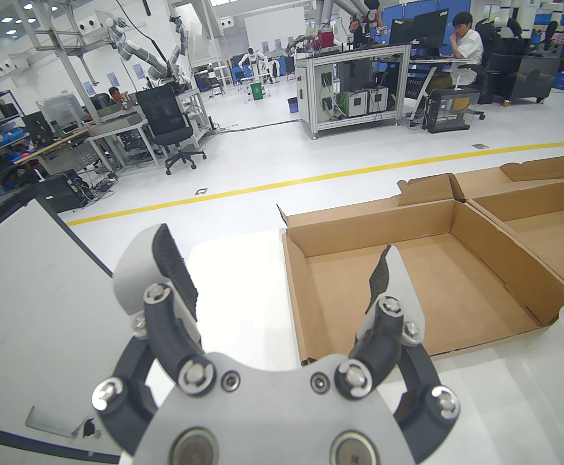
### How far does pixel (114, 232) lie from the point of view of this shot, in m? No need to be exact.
1.99 m

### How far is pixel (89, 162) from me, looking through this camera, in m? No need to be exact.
3.14 m

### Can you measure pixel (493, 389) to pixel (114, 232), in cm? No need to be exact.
254 cm

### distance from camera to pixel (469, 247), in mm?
347 mm

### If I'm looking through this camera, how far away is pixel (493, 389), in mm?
204 mm

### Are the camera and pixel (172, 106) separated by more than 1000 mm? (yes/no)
yes

